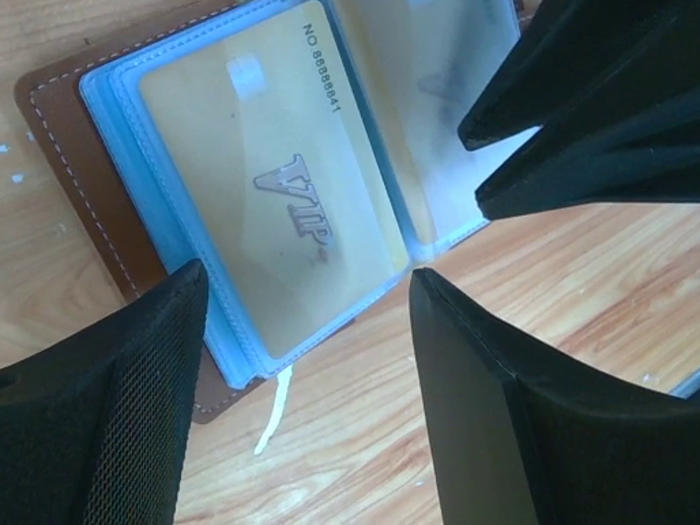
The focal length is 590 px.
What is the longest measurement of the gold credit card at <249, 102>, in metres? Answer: About 0.083 m
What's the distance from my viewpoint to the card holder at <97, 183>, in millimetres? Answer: About 145 mm
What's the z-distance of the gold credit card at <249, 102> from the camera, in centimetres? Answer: About 14.8 cm
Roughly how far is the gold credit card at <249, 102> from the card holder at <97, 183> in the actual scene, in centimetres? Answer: About 4.3 cm
